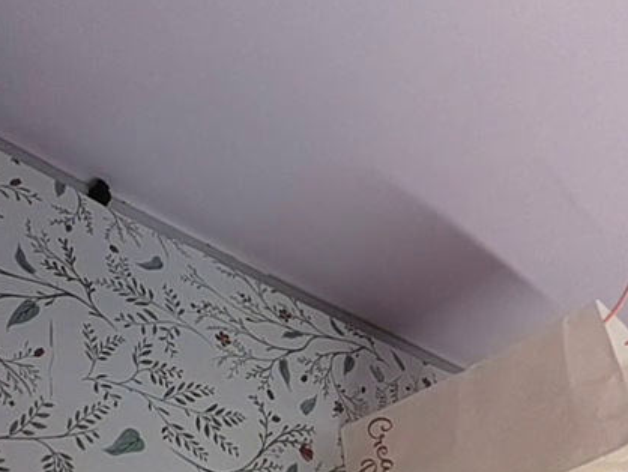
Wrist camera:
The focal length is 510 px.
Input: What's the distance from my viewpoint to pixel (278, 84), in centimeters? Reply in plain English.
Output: Relative to the camera, pixel (278, 84) sits at a depth of 40.4 cm.
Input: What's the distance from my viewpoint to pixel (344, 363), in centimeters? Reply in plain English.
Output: Relative to the camera, pixel (344, 363) sits at a depth of 54.6 cm.
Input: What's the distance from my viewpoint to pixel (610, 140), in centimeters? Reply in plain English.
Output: Relative to the camera, pixel (610, 140) sits at a depth of 46.2 cm.
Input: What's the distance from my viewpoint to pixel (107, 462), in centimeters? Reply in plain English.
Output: Relative to the camera, pixel (107, 462) sits at a depth of 30.3 cm.
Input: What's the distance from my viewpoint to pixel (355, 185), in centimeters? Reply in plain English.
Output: Relative to the camera, pixel (355, 185) sits at a depth of 48.5 cm.
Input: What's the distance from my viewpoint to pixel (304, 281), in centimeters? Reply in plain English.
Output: Relative to the camera, pixel (304, 281) sits at a depth of 57.5 cm.
